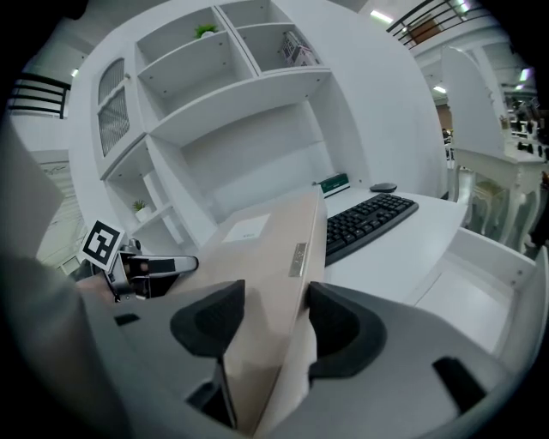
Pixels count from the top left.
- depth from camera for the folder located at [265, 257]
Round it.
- Approximately 12cm
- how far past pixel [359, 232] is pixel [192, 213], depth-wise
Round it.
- Approximately 18cm
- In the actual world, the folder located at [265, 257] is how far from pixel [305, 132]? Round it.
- Approximately 72cm
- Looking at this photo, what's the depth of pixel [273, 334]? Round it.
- Approximately 7cm
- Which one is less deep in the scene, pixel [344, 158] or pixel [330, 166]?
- Pixel [344, 158]
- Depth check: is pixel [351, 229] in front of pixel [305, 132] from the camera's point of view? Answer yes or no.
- Yes
